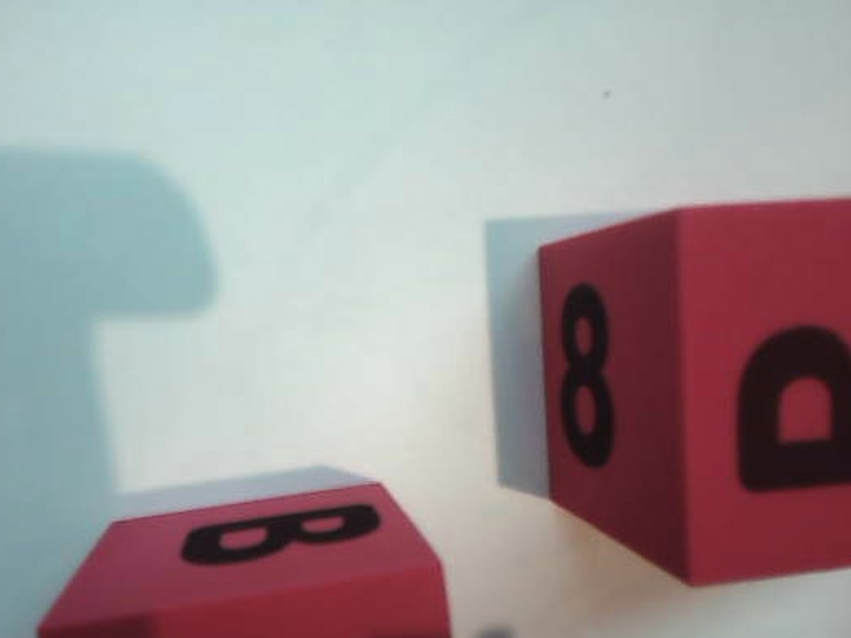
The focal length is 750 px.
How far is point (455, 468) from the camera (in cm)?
14.8
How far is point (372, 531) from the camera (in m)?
0.12
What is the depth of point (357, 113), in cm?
13.9
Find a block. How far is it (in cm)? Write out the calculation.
Pixel: (711, 331)
Edges: (708, 208), (723, 581)
Span in the image = √((723 − 708)² + (581 − 208)²) = 373 px
Real span ≈ 5.0 cm
Distance = focal length × real span ÷ span in the image = 750 × 5.0 ÷ 373 = 10.1 cm
